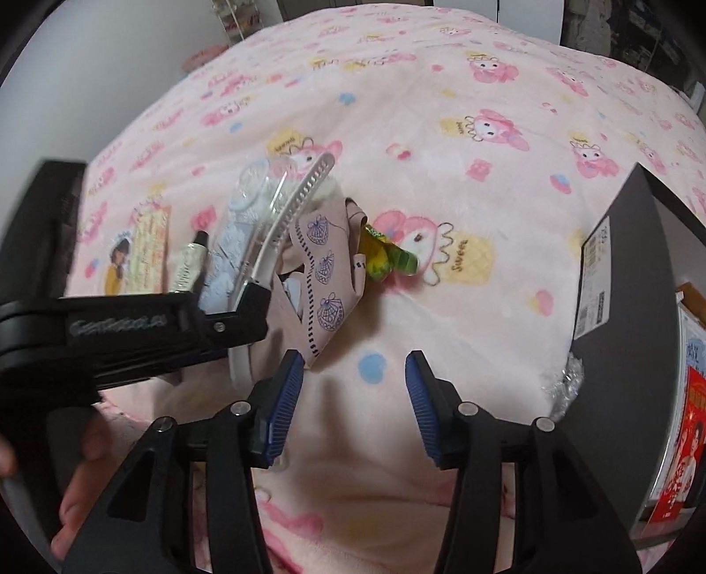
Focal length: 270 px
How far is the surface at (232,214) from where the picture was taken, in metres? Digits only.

0.215

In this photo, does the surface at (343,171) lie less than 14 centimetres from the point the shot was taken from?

No

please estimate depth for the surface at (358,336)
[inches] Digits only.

6.6

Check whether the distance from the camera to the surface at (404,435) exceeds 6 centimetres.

Yes

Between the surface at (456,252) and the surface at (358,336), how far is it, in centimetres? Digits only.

9.2

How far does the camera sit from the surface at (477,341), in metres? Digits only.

0.155

